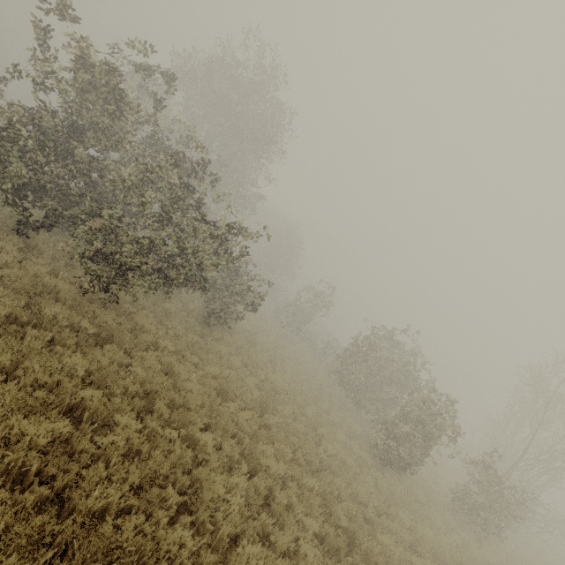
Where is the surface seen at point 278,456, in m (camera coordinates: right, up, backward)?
(-0.11, -4.87, -7.89)

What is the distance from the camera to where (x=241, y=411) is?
9109 mm

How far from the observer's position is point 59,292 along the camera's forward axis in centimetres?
816

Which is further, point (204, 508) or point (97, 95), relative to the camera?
point (97, 95)

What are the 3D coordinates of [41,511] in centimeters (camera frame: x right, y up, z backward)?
(-325, -308, -380)

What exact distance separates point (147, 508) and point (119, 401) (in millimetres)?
1931

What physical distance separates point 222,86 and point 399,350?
963 inches

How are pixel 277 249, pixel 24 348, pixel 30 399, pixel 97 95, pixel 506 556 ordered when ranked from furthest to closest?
pixel 277 249 → pixel 506 556 → pixel 97 95 → pixel 24 348 → pixel 30 399

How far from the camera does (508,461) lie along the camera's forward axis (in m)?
23.2

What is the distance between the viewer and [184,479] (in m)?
5.42

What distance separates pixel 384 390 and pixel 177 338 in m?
13.9

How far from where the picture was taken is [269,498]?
6.87m

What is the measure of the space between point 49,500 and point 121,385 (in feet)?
9.72

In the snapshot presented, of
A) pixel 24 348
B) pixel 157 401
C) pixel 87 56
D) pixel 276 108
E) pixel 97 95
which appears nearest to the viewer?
pixel 24 348

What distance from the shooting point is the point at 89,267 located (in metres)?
8.64

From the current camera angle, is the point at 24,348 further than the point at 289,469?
No

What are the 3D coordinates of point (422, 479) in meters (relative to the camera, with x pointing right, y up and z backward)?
(7.59, -10.70, -15.32)

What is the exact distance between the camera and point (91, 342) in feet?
24.5

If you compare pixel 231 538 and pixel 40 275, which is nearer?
pixel 231 538

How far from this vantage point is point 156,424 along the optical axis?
6090mm

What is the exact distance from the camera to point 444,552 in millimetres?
10211

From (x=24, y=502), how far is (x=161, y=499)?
2.22m

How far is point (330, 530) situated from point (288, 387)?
7.16 metres
